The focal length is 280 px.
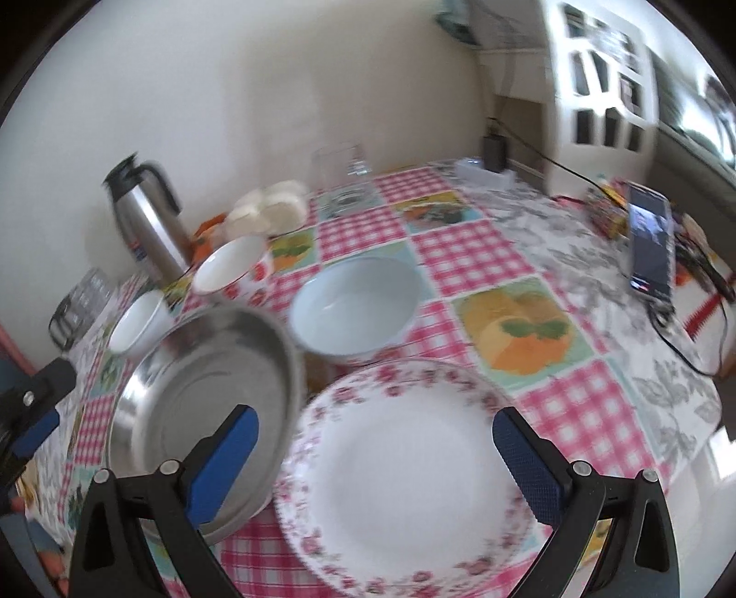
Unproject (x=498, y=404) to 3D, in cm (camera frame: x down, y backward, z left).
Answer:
(5.8, -18.3, -9.0)

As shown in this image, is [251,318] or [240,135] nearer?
[251,318]

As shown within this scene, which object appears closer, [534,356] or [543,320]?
[534,356]

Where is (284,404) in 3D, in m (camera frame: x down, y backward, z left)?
(0.063, -0.211, 0.070)

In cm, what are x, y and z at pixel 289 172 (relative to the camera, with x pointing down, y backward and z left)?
(-35.0, -56.3, 19.3)

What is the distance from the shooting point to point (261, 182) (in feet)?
1.847

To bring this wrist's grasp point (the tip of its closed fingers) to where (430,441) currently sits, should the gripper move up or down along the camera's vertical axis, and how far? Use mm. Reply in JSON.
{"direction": "down", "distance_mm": 50}

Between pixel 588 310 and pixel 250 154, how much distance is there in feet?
2.234

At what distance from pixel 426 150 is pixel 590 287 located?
1.684 feet

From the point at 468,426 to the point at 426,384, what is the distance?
47 millimetres

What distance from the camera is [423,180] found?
494mm

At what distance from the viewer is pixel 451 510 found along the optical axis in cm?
15.6

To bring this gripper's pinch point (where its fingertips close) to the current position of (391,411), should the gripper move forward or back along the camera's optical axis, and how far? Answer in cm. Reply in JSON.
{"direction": "forward", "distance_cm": 8.5}

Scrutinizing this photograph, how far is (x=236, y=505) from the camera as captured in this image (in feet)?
0.515

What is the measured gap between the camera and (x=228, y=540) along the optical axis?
16.1 cm

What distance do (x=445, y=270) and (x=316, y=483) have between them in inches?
10.11

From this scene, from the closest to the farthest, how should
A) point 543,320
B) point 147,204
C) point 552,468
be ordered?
point 552,468, point 543,320, point 147,204

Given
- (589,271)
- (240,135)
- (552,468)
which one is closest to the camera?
(552,468)

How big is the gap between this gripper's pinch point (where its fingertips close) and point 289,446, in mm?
68

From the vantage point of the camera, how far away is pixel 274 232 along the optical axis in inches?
17.65

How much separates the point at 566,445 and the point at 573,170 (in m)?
0.464

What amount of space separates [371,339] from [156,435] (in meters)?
0.239

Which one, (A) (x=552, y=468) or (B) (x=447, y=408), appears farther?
(B) (x=447, y=408)

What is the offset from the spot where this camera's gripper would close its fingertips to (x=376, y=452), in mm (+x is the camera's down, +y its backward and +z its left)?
(59, -67, -1)

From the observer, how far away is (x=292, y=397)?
7.02 inches

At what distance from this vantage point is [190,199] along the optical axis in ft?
1.754

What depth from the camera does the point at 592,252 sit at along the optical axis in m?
0.292
